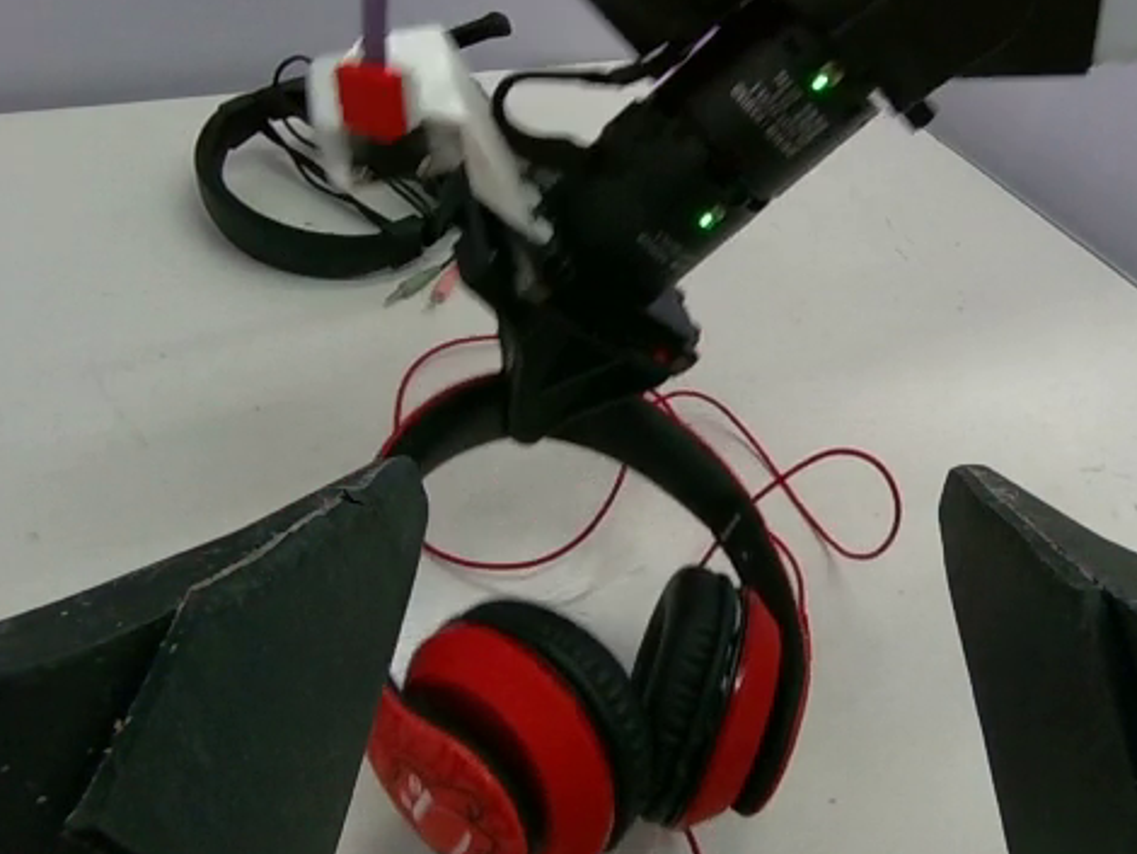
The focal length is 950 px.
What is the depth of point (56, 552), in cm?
40.9
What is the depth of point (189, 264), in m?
0.56
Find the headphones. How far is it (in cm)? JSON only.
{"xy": [518, 748], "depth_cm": 27.4}
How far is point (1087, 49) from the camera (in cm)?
26.9
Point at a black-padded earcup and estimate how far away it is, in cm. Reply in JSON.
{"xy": [598, 681], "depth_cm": 28.7}
